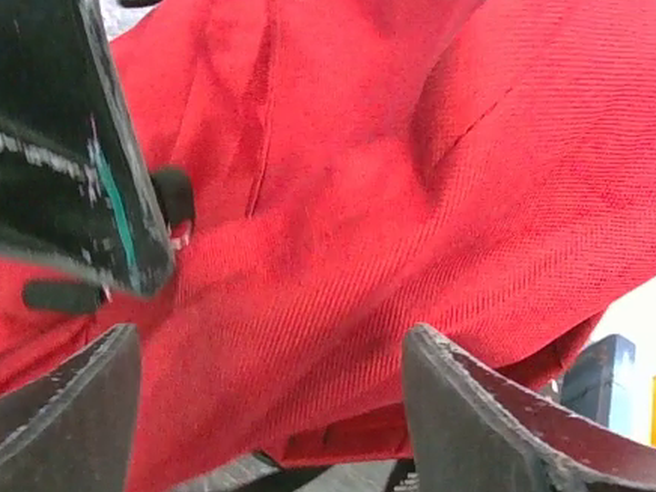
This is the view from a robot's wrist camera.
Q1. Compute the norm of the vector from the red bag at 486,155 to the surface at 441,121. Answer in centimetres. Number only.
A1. 1.4

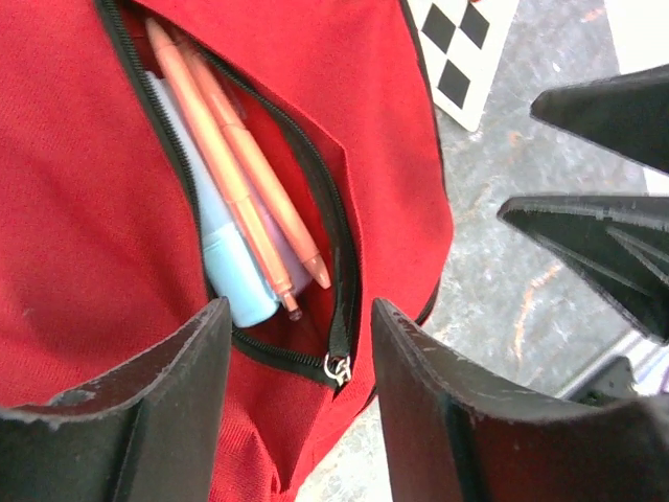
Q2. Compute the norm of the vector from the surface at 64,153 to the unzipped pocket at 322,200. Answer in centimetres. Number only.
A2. 10.4

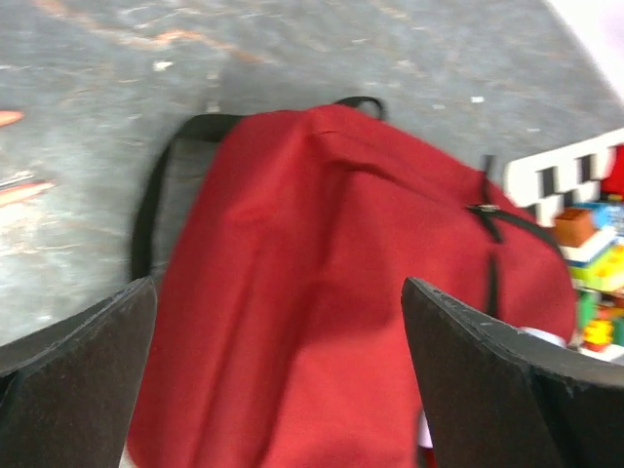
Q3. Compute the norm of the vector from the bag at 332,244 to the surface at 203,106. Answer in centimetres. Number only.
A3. 15.2

